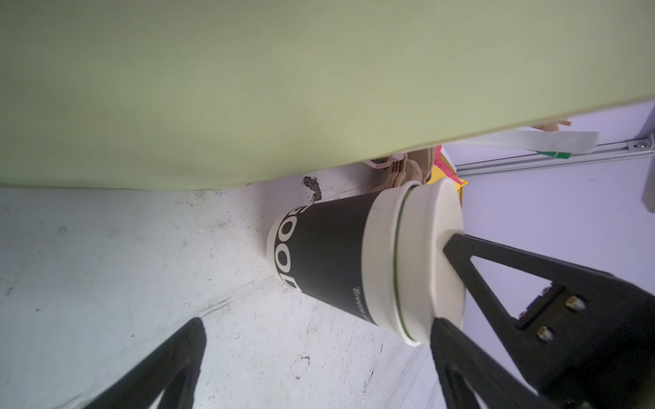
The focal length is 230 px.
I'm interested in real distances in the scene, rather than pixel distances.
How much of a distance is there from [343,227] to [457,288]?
0.291ft

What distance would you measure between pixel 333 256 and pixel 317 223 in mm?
26

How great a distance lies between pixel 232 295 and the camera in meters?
0.183

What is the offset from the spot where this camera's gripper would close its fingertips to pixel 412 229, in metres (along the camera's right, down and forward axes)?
(0.044, -0.038, 0.015)

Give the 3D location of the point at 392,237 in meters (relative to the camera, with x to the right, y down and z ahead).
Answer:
(0.035, 0.017, 0.113)

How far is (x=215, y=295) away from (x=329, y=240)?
0.330 feet

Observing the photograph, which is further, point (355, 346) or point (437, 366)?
point (355, 346)

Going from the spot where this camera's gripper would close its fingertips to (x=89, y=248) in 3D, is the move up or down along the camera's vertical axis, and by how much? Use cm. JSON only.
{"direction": "up", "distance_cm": 2.7}

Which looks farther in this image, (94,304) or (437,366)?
(94,304)

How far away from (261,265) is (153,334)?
82 millimetres

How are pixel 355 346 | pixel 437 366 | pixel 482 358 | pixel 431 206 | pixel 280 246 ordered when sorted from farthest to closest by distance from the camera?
1. pixel 355 346
2. pixel 280 246
3. pixel 431 206
4. pixel 437 366
5. pixel 482 358

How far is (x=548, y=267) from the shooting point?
0.129 m

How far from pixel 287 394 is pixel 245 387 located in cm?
5.1

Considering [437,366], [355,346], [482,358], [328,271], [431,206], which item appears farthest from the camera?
[355,346]

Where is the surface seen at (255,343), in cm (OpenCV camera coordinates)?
(-5.6, 11.3, 19.6)

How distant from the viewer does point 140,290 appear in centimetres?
14.1

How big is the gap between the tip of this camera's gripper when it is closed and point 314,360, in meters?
0.183

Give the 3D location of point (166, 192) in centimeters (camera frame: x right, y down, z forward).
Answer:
(-10.3, -0.5, 15.4)

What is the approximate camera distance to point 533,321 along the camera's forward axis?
0.133 meters

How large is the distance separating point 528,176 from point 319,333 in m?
0.748

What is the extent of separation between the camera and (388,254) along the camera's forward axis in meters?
0.111

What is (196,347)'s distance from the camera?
0.289 ft

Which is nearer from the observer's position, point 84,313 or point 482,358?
point 482,358

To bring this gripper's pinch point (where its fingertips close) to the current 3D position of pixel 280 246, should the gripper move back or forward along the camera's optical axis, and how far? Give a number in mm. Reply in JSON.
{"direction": "forward", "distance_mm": 82}

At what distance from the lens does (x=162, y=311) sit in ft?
0.488

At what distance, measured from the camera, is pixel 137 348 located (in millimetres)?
139

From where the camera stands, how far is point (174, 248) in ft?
0.511
